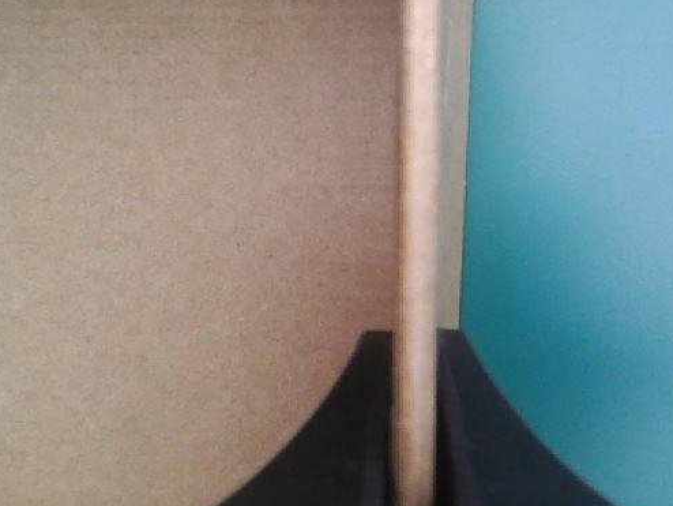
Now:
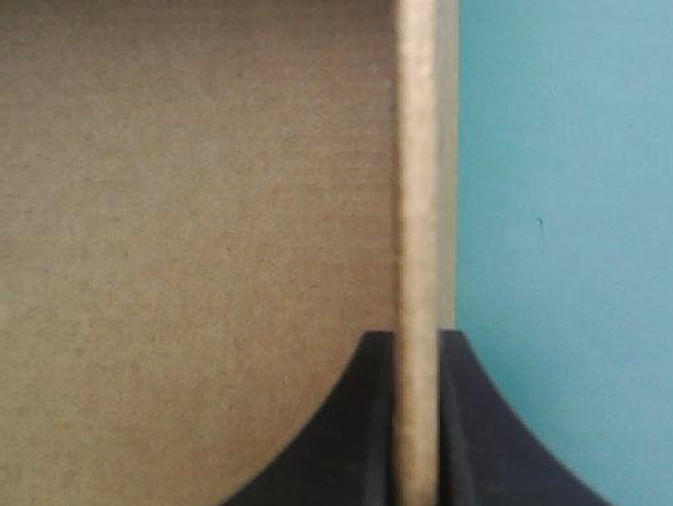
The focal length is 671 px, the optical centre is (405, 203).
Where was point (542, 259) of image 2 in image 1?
out of view
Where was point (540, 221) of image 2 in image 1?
out of view
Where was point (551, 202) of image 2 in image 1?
out of view
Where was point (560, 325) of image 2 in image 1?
out of view
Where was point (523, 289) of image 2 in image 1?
[652, 244]
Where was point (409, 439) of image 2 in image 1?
moved
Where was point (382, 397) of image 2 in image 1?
on the gripper
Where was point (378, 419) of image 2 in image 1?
on the gripper
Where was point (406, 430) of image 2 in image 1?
moved
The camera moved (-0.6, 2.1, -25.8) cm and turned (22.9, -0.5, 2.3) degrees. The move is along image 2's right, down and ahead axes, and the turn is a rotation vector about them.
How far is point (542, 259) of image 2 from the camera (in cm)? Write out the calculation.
Match in image 1: out of view, so can't triangulate
Depth ≈ 41.8 cm
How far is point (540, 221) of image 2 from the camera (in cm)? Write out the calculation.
Match in image 1: out of view, so can't triangulate
Depth ≈ 42.9 cm
